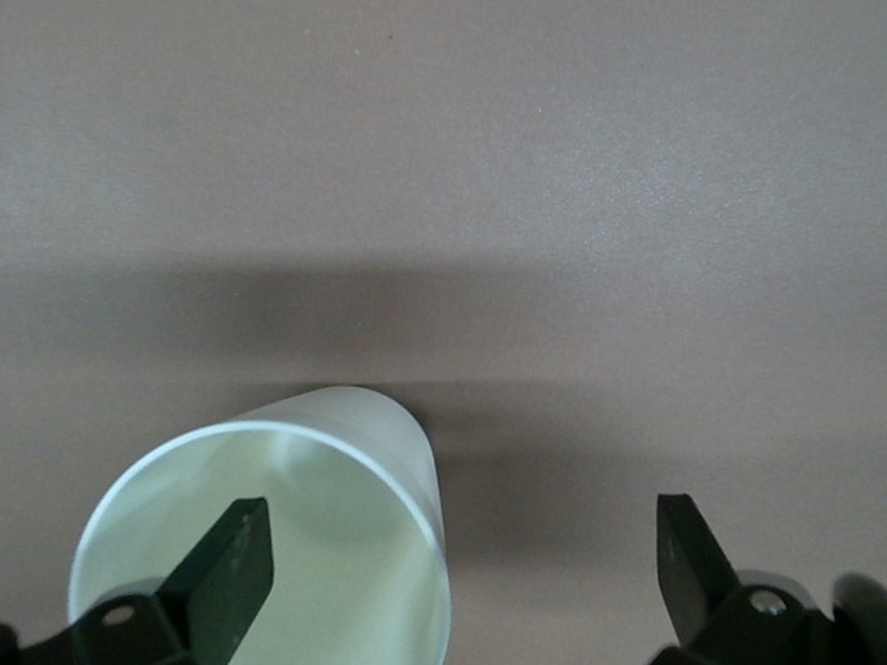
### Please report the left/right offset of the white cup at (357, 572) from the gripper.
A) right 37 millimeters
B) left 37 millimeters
B)

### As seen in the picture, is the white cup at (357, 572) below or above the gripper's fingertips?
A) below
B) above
A)

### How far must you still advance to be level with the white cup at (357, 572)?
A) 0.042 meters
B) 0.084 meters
A)

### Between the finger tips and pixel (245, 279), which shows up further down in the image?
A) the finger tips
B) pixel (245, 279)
A)

